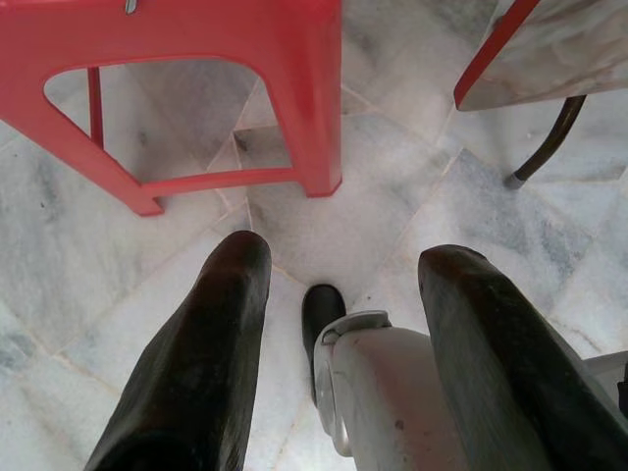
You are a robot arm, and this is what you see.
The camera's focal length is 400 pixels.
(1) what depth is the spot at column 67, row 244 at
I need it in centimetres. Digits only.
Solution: 63.4
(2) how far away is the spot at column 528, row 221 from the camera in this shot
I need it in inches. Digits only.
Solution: 25.9
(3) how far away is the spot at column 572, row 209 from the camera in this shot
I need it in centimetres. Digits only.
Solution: 65.9
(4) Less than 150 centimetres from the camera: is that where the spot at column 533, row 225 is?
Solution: Yes.
